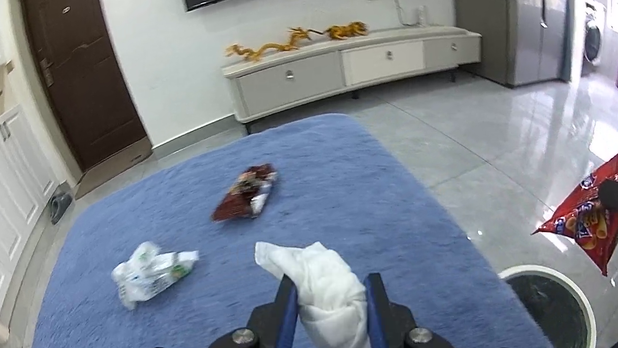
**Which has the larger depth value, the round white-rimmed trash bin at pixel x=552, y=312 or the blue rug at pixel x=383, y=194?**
The round white-rimmed trash bin.

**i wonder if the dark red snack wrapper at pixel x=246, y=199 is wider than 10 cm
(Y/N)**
N.

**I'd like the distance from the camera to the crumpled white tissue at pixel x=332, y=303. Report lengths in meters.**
0.105 m.

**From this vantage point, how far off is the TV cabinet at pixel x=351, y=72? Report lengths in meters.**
1.553 m.

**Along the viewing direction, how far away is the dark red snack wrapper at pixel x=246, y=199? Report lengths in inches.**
12.6 in.

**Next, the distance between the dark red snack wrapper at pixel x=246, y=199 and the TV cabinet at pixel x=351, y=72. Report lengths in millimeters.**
1466 mm.

